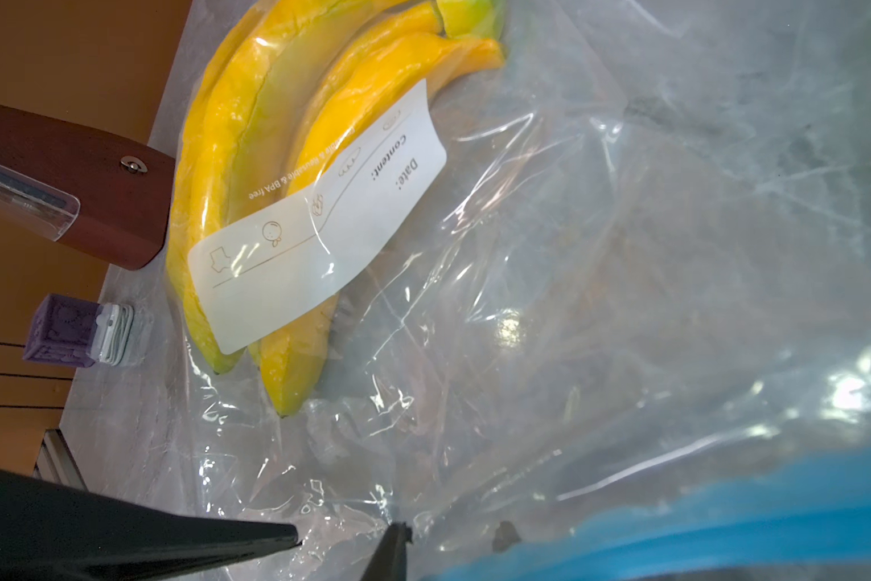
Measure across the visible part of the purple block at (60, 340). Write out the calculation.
Real size ≈ 7.1 cm
Edges: (57, 364), (66, 296)
Apparent size = √((66 − 57)² + (364 − 296)²) = 69 px
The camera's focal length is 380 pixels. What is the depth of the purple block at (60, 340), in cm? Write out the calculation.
Depth = focal length × real size ÷ apparent size = 380 × 7.1 ÷ 69 = 39.1 cm
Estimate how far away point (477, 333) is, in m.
0.155
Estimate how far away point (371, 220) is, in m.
0.153
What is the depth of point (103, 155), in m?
0.370
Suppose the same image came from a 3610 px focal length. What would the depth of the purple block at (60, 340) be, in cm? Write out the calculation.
Depth = focal length × real size ÷ apparent size = 3610 × 7.1 ÷ 69 = 371.5 cm
